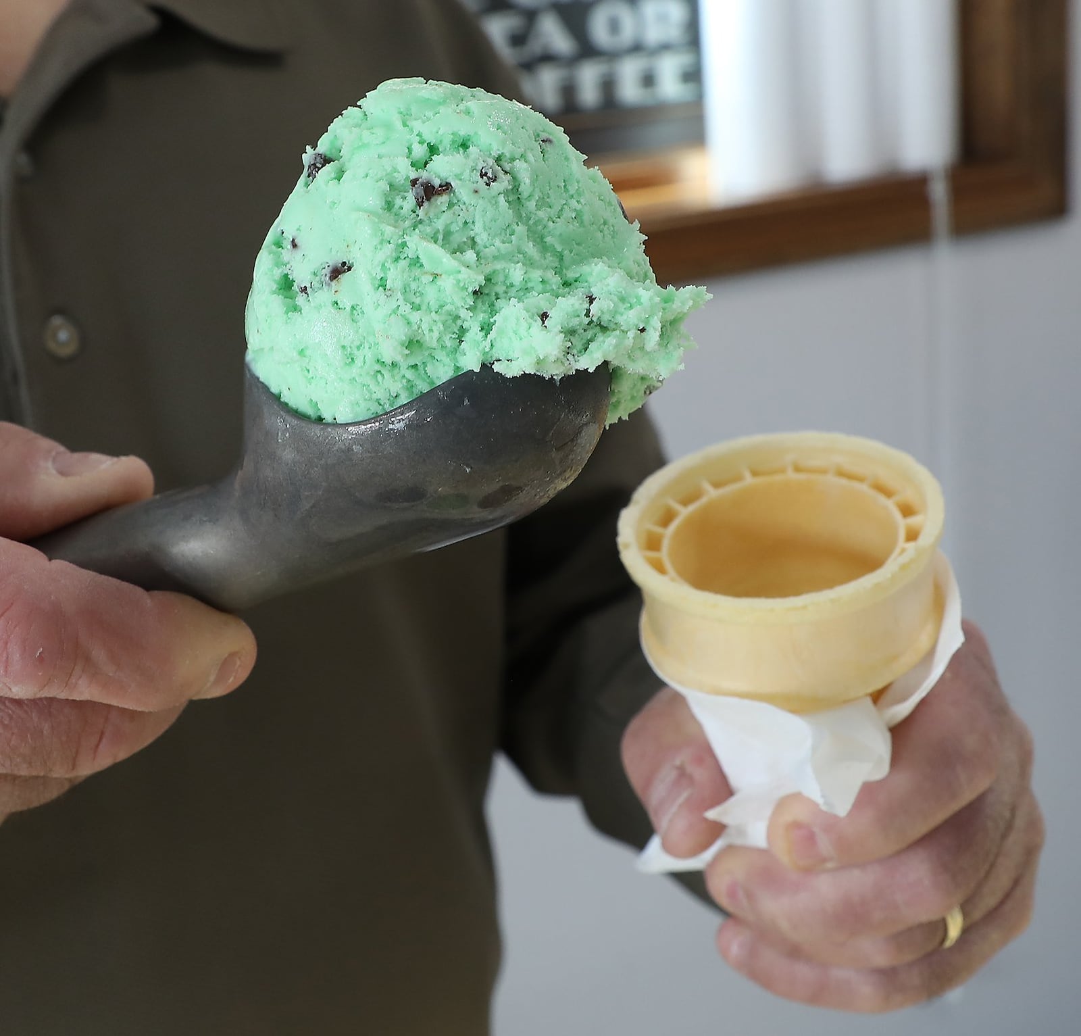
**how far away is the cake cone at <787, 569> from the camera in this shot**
Around 332 mm

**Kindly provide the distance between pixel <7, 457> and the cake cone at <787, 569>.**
Around 158 mm

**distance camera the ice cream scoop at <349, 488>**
Around 239 mm

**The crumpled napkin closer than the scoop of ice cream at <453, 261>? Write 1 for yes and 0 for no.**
0

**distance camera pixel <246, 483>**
Around 254 mm

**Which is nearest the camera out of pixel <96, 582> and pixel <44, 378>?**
Pixel <96, 582>

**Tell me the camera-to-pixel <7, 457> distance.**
Around 277 mm

